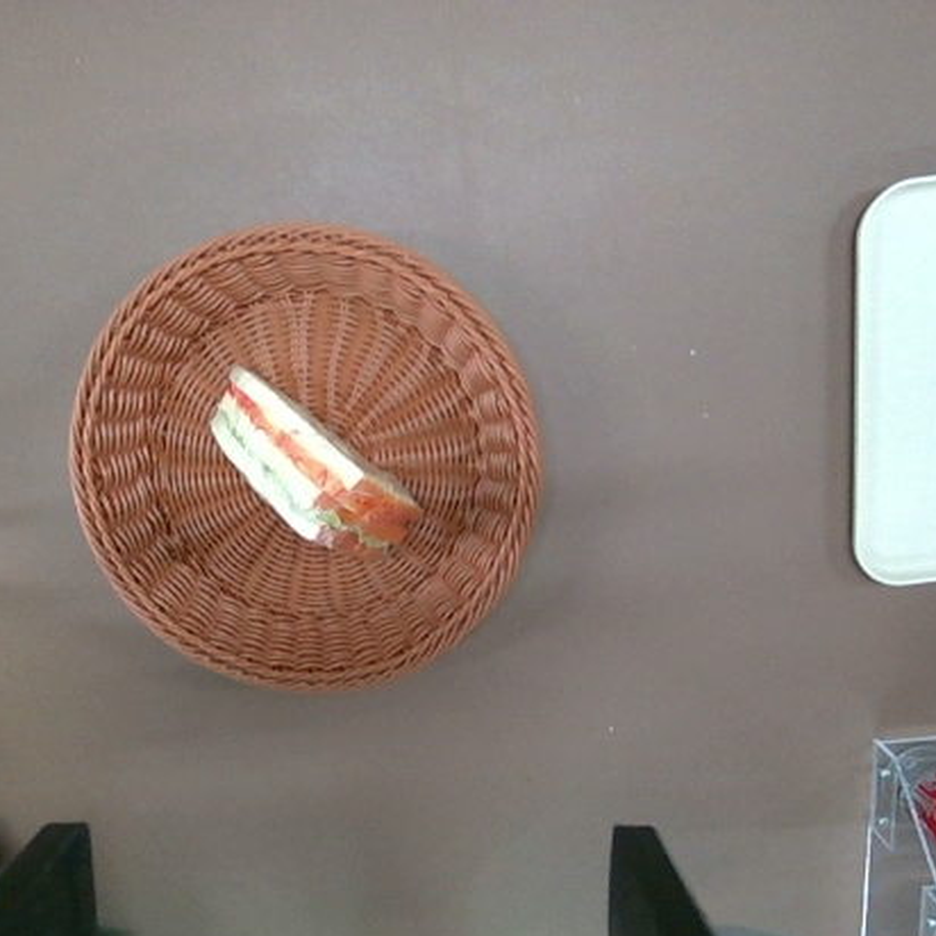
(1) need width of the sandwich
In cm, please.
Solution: 5.2 centimetres
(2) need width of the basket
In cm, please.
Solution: 29.3 centimetres
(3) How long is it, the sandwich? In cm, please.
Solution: 14.2 centimetres
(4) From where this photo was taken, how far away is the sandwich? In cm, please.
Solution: 49.1 centimetres
